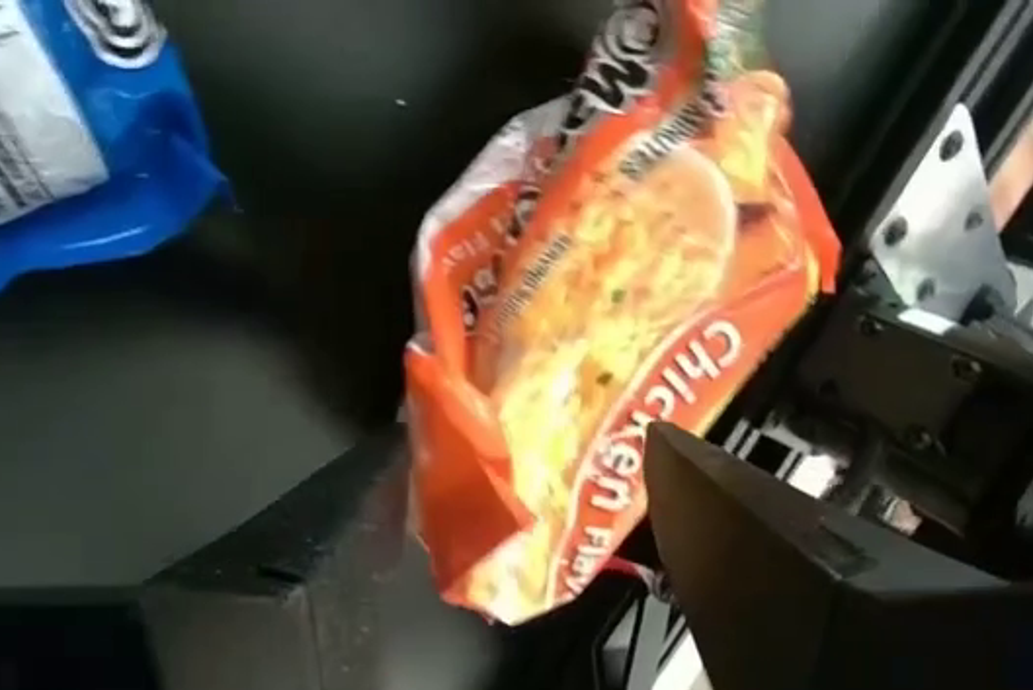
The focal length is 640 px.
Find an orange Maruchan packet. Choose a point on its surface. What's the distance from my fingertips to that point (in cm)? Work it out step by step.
Where the fingertips would meet: pixel (545, 456), depth ≈ 10.9 cm
Orange Maruchan packet: pixel (627, 253), depth ≈ 11.3 cm
Forward = object depth − fingertip depth = 11.3 − 10.9 = 0.4 cm
Right of the fingertips ≈ 1.5 cm
Down from the fingertips ≈ -3.5 cm
Total distance = √(forward² + right² + down²) = √(0.4² + 1.5² + (-3.5)²) = 3.8 cm
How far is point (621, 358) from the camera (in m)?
0.12
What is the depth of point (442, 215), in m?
0.12
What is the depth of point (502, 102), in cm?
12.9
